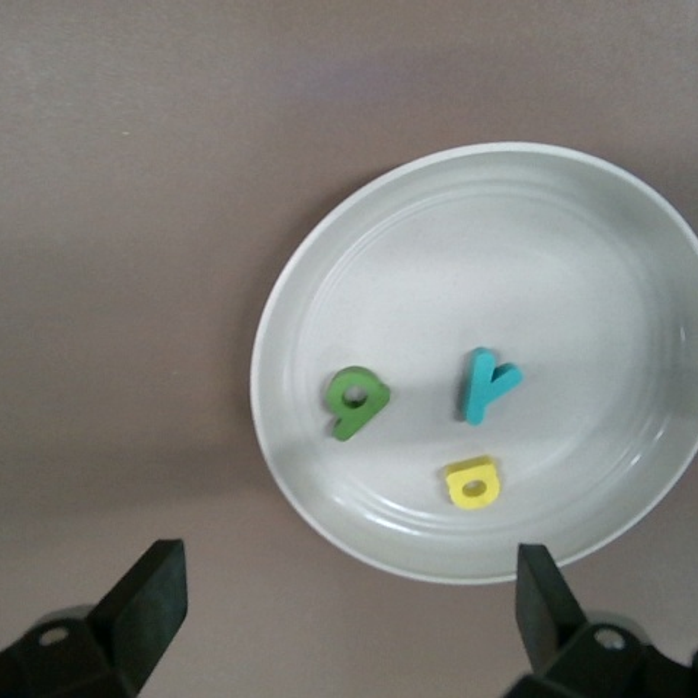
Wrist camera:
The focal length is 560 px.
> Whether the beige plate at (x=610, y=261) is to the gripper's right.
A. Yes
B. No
A. Yes
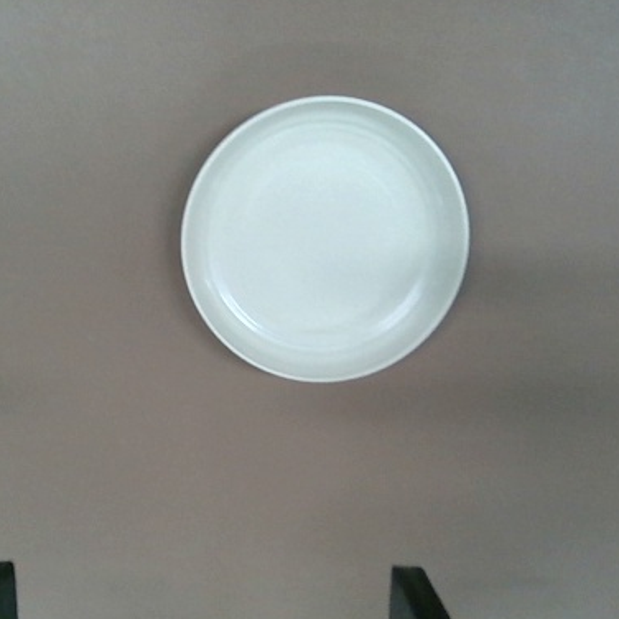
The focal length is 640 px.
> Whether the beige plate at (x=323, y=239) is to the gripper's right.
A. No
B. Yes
B. Yes
